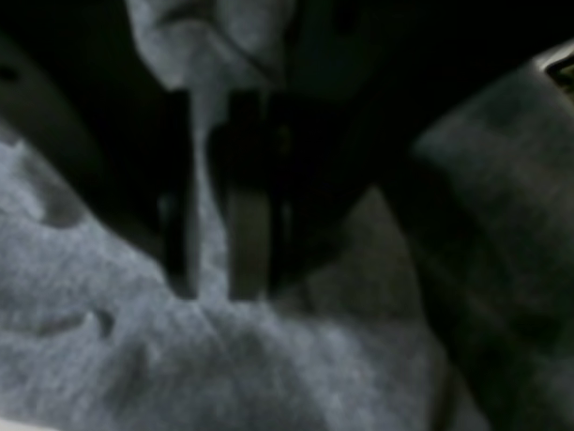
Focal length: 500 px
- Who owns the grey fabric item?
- The photo can't show who owns it.
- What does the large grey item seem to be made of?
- Soft woven or knitted fabric
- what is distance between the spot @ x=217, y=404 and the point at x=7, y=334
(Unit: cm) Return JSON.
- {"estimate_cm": 7.3}
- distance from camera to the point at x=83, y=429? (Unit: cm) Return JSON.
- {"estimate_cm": 14.9}
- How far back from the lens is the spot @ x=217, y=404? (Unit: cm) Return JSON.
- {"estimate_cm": 15.9}
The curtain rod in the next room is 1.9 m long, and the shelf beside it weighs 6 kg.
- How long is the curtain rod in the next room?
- The curtain rod is 1.9 m long.
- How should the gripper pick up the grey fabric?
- Pinch a raised fold gently
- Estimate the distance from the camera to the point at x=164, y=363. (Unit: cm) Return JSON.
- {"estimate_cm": 15.5}
